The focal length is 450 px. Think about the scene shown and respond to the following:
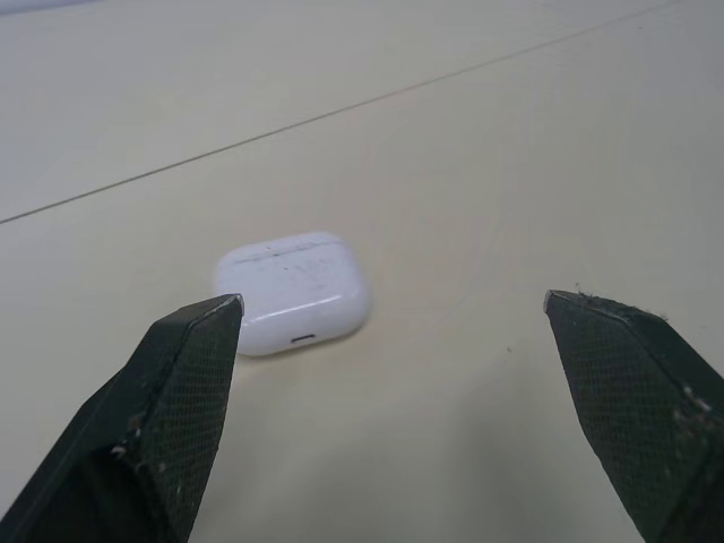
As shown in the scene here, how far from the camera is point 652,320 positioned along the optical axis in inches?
2.86

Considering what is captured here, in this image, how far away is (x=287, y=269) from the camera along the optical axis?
6.38 inches

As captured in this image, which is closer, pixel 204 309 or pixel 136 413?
pixel 136 413

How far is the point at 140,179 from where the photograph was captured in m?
0.232

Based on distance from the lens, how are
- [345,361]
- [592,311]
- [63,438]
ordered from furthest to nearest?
1. [345,361]
2. [592,311]
3. [63,438]

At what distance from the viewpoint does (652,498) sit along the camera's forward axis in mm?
65

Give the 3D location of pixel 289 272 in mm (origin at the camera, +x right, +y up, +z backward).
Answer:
(-26, 1, -161)

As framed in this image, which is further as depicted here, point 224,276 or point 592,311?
point 224,276

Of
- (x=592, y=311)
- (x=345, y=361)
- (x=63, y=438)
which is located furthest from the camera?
(x=345, y=361)

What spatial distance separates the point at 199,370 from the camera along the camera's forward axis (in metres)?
0.074

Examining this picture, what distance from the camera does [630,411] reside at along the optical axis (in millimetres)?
70

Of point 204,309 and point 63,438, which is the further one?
point 204,309

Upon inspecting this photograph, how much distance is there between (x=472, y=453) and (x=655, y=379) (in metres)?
0.055

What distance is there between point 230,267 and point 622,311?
0.418ft

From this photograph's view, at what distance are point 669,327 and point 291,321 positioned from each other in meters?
0.107

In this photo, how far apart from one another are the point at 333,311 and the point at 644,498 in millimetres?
103

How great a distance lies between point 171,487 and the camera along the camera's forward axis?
63 millimetres

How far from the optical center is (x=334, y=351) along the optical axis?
0.151m

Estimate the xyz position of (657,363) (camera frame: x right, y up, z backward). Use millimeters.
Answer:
(43, -13, -65)

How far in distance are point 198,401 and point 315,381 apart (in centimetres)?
7.1

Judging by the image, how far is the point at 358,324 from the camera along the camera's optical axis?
15.5 centimetres

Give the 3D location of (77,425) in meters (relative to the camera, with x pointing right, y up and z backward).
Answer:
(-0.037, -0.020, -0.059)
